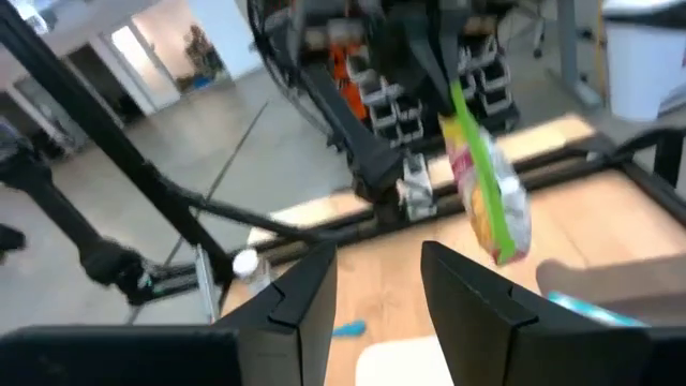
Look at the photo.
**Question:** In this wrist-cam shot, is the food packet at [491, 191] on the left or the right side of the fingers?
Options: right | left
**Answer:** right

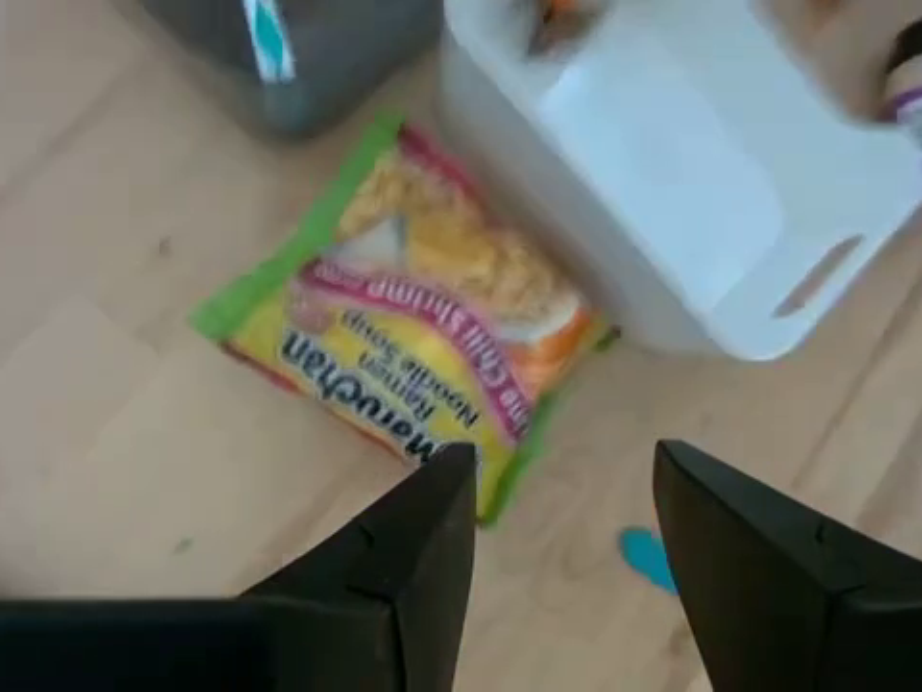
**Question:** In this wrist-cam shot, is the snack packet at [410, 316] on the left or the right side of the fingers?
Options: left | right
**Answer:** left

